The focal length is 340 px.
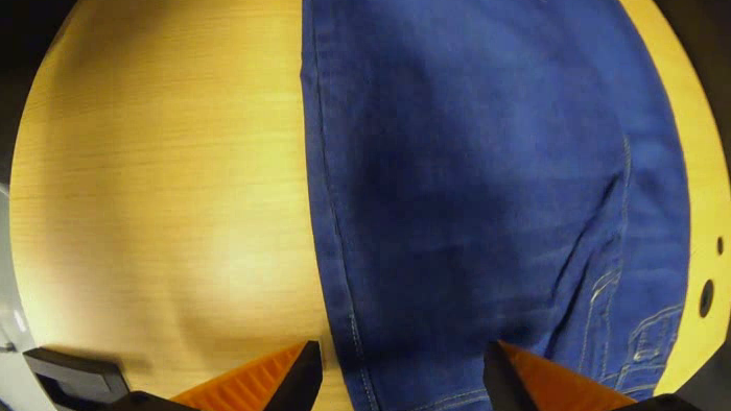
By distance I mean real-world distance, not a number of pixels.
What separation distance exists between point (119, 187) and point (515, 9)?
0.269 metres

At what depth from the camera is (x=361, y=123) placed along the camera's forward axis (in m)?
0.155

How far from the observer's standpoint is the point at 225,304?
141 mm

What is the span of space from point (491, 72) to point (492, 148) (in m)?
0.053

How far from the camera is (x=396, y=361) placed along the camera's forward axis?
0.143 metres

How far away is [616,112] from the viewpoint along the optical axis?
0.177 meters

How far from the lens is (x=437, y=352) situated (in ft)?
0.475

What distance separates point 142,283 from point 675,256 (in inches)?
13.75

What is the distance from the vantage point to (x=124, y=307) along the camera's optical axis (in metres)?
0.131

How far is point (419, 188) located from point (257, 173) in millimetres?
76

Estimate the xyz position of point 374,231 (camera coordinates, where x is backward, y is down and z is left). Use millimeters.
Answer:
(-149, 13, -4)

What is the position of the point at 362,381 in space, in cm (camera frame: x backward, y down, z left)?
(-14.1, 9.6, 0.3)

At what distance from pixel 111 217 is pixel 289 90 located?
11.9 centimetres

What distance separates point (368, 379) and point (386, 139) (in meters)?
0.132

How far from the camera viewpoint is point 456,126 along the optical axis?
0.523 ft

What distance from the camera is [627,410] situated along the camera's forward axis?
0.185 feet

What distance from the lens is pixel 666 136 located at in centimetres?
18.6

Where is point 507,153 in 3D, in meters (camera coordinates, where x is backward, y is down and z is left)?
(-0.160, -0.030, -0.073)
